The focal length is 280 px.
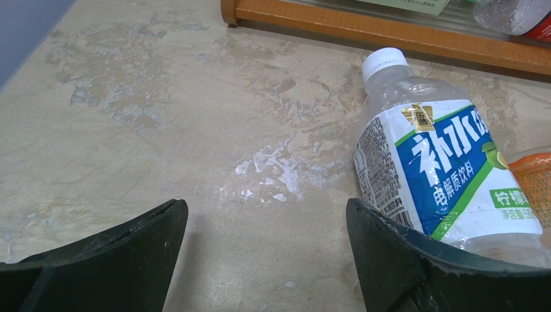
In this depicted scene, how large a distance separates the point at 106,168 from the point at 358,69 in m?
0.206

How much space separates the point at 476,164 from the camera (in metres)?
0.127

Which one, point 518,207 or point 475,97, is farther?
point 475,97

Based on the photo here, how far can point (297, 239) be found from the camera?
171mm

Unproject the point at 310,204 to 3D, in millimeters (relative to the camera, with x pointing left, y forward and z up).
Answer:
(-20, 181, -29)

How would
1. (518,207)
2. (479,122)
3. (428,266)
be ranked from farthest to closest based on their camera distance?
(479,122)
(518,207)
(428,266)

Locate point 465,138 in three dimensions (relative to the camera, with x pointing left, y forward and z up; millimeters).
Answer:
(-90, 134, 10)

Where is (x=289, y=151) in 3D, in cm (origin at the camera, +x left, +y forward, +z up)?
(-0.7, 19.7, 0.6)

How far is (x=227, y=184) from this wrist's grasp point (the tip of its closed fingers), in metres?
0.045

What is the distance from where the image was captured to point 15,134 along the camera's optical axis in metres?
0.191

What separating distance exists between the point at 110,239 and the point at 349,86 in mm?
197

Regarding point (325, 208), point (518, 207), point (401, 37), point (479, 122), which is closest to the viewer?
point (518, 207)

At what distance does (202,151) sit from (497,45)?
0.249 m

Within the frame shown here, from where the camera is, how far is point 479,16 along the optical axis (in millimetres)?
239

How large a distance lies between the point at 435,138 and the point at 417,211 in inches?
1.46

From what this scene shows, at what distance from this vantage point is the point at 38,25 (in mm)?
234

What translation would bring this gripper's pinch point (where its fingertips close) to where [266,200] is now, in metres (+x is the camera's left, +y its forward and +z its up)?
(0.001, 0.032, -0.003)

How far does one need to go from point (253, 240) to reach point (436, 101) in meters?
0.128

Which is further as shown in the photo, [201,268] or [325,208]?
[325,208]

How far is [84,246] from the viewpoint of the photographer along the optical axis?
3.26 inches

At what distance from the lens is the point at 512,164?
147 mm

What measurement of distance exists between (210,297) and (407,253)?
11.7 centimetres

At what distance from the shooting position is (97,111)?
203mm

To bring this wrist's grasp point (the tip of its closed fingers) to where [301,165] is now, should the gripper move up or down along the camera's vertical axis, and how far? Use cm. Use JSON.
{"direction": "up", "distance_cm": 1.9}

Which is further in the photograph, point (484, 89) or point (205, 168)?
point (484, 89)

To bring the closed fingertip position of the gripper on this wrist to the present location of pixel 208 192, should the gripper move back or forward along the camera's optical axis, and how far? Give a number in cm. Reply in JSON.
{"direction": "forward", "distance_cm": 3.3}

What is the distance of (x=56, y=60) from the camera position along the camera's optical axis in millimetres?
222
